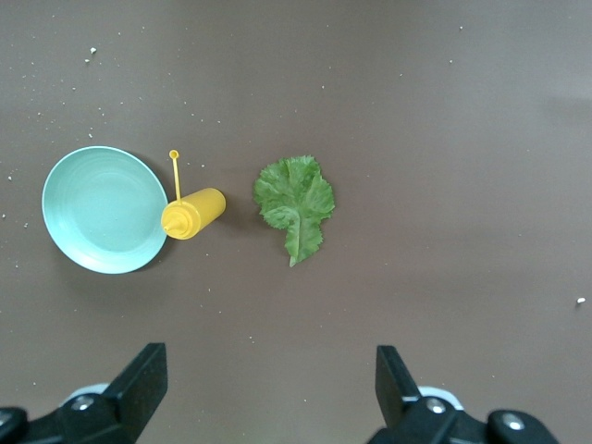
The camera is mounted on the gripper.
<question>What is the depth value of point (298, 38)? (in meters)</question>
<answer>0.508 meters</answer>
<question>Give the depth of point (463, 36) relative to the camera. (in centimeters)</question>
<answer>50.1 centimeters</answer>
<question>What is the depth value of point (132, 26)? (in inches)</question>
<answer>20.1 inches</answer>
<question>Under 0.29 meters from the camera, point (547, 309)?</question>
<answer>no</answer>
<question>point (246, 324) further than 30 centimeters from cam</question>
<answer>yes</answer>
